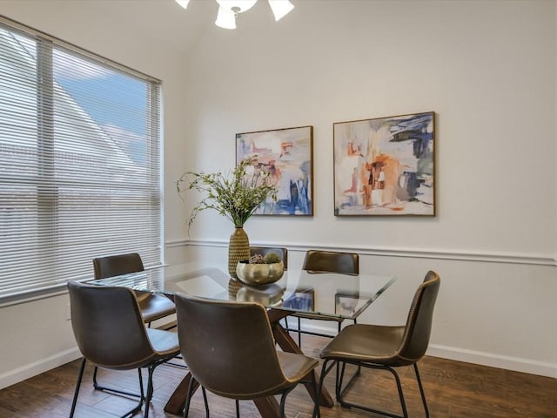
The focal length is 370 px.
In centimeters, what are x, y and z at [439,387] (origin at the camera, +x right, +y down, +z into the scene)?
(109, 121, 250)

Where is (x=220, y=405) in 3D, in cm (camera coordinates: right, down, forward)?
(-36, 122, 229)

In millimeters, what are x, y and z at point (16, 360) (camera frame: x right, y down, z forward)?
(-1832, 1054, 2580)

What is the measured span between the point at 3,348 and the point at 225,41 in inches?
131

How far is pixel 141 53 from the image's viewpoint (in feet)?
11.8

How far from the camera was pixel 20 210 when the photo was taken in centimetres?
264

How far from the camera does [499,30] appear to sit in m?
2.77

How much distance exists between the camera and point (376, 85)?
126 inches

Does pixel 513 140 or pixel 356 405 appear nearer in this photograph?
pixel 356 405

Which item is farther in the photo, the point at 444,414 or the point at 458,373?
the point at 458,373

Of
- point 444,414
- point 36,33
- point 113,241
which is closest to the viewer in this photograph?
point 444,414

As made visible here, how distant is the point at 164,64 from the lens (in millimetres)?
3873

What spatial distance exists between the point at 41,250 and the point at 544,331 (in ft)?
12.3

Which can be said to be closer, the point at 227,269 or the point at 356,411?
the point at 356,411

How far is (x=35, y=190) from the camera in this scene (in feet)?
8.95

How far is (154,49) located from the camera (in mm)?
3740

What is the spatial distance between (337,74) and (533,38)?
58.3 inches

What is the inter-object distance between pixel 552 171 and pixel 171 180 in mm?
3386

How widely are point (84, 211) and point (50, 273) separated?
0.56 metres

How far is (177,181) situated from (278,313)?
2.36 m

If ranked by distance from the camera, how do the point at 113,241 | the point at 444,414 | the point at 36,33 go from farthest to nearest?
the point at 113,241 → the point at 36,33 → the point at 444,414

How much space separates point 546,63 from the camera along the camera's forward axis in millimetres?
2641

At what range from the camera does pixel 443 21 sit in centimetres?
295
